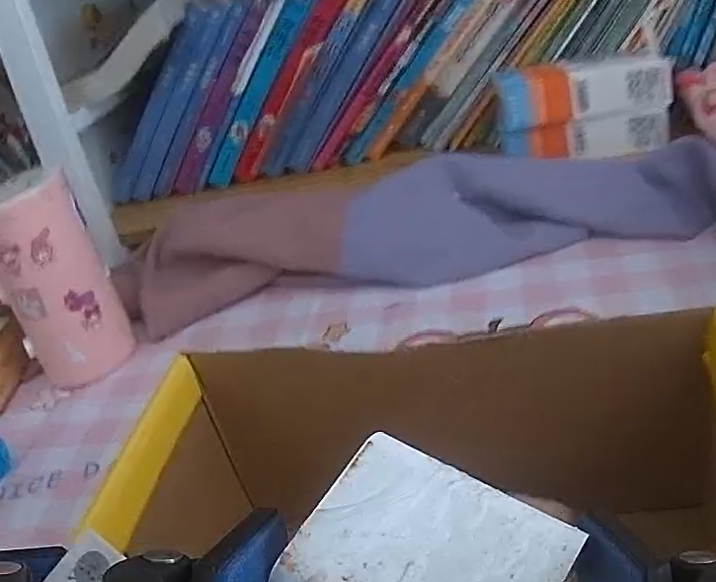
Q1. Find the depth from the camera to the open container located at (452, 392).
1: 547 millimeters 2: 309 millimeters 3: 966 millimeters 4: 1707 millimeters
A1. 2

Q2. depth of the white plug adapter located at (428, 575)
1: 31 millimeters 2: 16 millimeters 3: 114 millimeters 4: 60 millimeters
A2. 3

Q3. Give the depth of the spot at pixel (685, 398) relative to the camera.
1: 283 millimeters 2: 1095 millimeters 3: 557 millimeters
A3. 1

